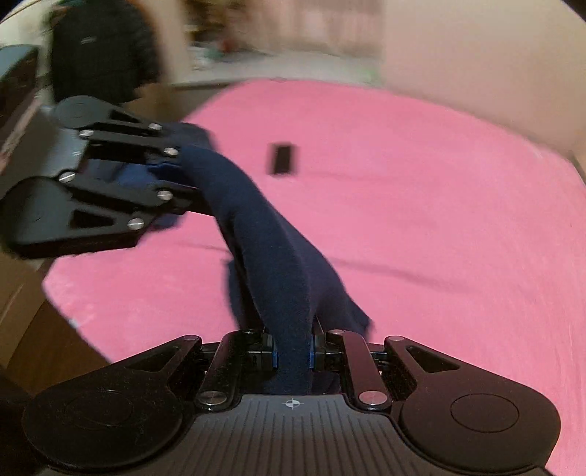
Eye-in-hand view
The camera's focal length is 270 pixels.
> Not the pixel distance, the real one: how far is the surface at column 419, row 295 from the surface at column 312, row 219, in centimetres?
31.4 centimetres
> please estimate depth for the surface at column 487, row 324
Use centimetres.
46.0 centimetres
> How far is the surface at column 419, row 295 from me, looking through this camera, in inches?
20.7 inches
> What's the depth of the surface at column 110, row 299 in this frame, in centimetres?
56.8 centimetres
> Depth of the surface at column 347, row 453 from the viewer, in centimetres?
3.9 centimetres
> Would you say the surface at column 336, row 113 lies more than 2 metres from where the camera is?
Nope
